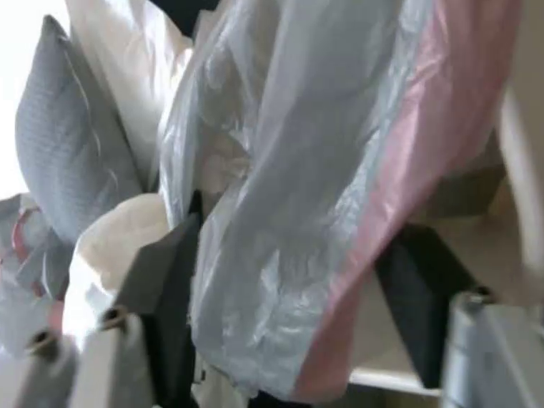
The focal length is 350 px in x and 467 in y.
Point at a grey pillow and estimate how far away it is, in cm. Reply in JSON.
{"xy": [72, 148], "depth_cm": 64.5}
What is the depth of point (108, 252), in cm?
41.6
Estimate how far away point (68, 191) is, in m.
0.660
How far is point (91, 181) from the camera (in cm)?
64.5
